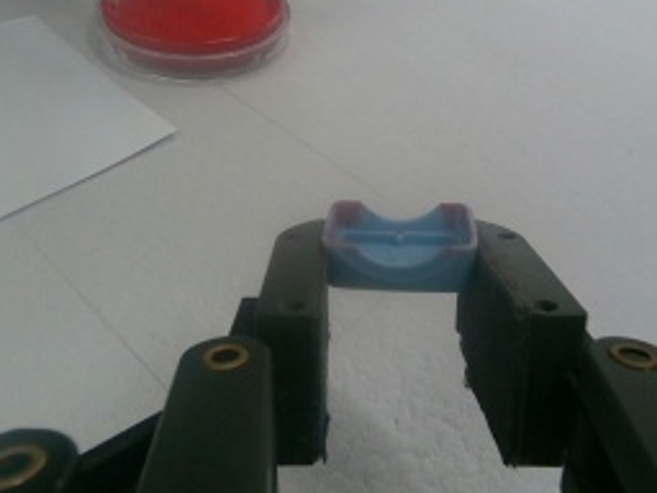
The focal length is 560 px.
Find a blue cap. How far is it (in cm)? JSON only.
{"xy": [399, 247], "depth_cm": 8.1}
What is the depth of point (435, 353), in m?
0.149
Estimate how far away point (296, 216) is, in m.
0.177
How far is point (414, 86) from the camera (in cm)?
23.4
